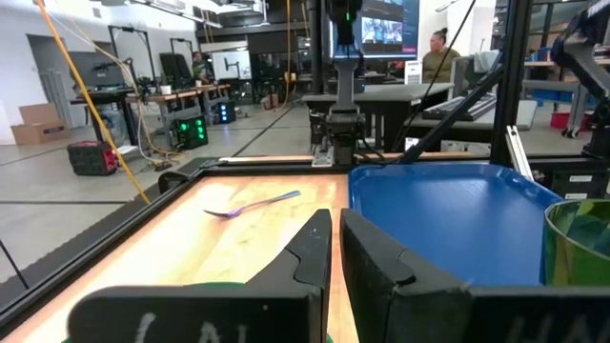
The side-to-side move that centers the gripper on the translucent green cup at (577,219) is 16.5 cm to the right.
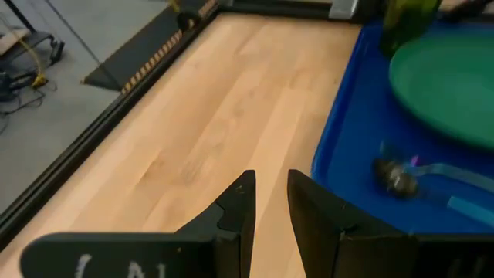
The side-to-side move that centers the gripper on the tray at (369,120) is 17.4 cm to the right.
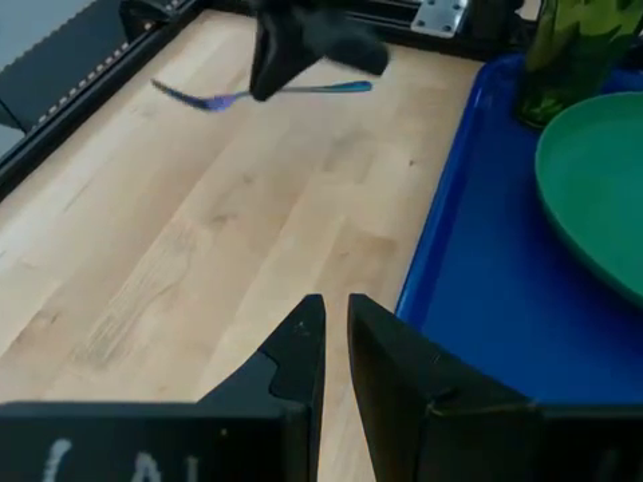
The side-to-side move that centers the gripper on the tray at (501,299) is 14.2 cm to the right.
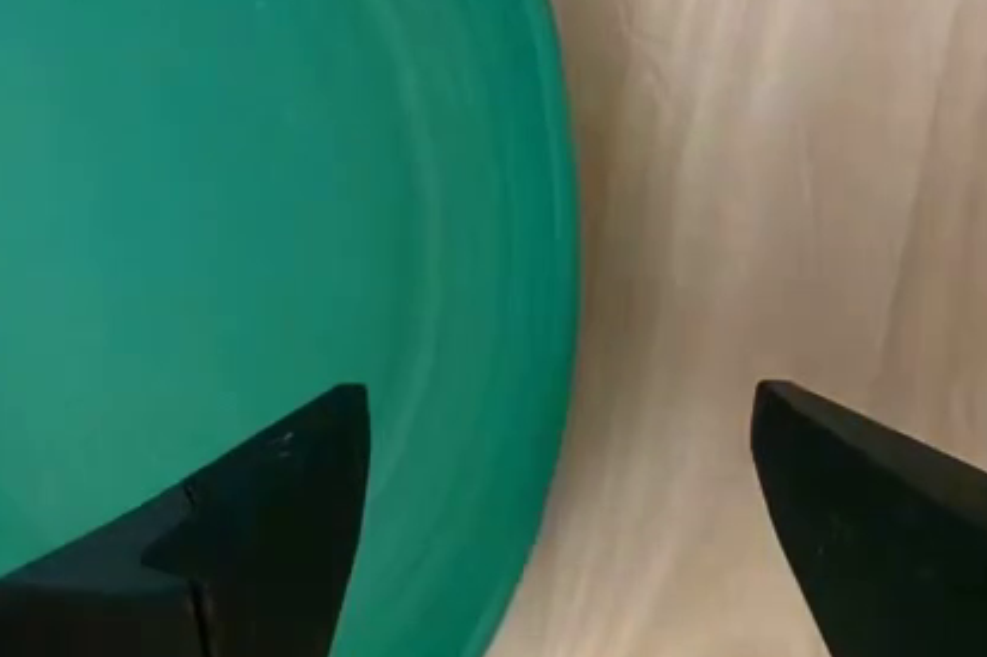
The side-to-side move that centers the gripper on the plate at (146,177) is 7.9 cm to the left.
